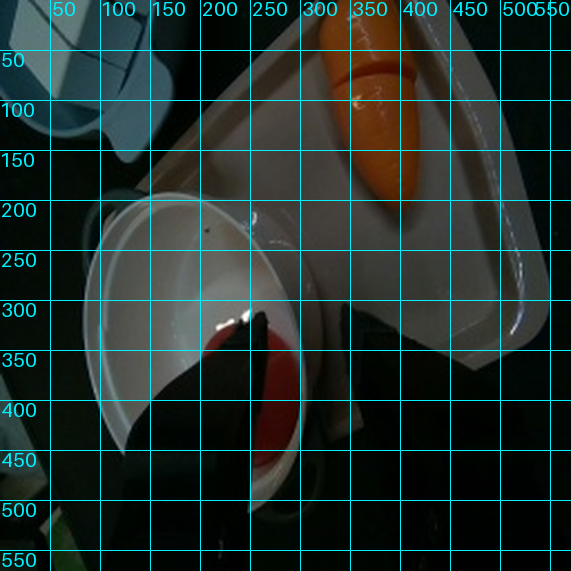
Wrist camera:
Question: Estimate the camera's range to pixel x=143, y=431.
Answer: 7.3 cm

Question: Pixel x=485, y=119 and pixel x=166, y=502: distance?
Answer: 19.2 cm

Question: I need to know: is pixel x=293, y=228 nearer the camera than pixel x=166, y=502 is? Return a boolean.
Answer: false

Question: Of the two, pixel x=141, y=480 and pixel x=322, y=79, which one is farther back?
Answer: pixel x=322, y=79

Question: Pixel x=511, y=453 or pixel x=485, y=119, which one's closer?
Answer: pixel x=511, y=453

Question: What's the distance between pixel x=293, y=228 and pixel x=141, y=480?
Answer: 16.0 cm

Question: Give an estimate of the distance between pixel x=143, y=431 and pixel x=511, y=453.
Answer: 7.6 cm

